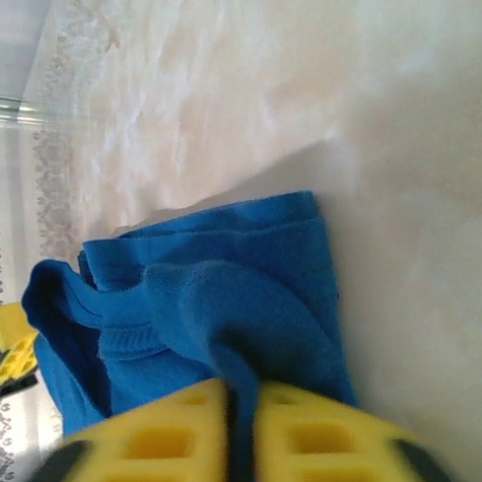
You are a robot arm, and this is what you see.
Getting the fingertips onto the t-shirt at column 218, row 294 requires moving 1 cm left, 2 cm up and 1 cm forward.
